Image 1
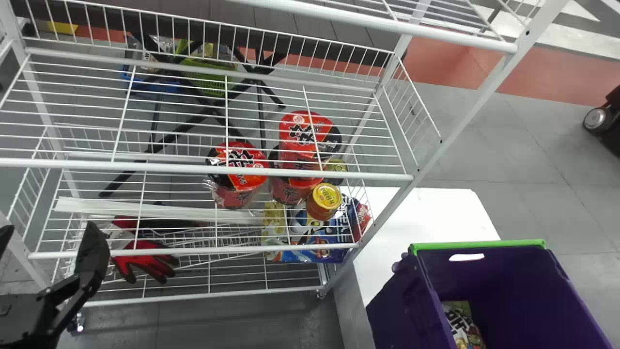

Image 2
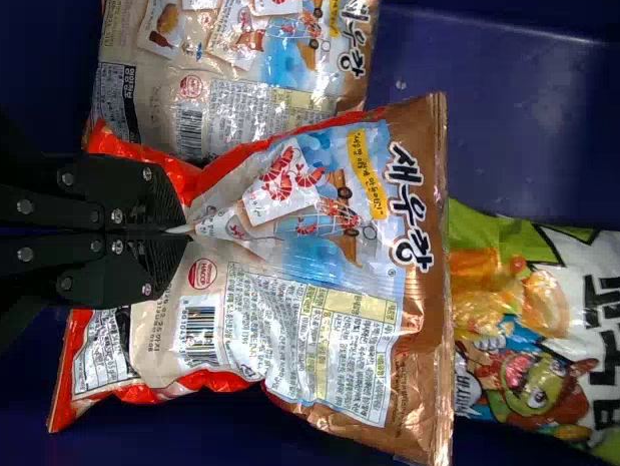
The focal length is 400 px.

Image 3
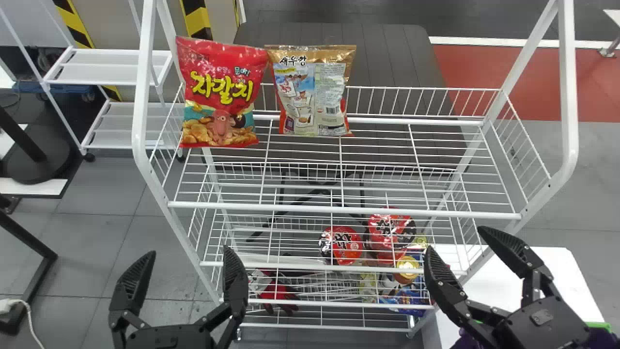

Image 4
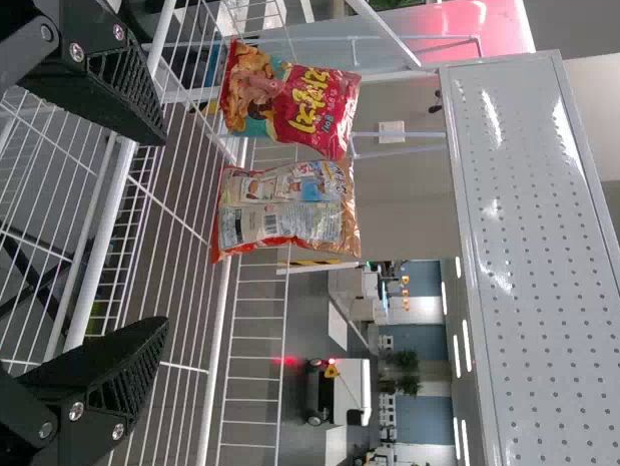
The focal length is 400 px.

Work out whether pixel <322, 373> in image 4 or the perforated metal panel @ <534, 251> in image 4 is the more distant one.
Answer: pixel <322, 373> in image 4
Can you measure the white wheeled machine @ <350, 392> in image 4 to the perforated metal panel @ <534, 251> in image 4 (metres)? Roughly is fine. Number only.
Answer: 4.26
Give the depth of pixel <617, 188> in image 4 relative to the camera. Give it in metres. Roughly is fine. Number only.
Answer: 1.53
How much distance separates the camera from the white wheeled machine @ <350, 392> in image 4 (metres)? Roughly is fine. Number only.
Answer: 4.39
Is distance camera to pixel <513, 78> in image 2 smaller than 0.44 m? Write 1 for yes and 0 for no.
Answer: 1
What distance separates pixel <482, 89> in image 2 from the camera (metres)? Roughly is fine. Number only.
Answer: 0.25
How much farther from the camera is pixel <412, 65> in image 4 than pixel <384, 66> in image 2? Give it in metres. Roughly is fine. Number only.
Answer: 0.41
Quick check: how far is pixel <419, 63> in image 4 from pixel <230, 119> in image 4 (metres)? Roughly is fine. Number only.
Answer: 0.34
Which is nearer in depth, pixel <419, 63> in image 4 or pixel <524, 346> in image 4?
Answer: pixel <524, 346> in image 4
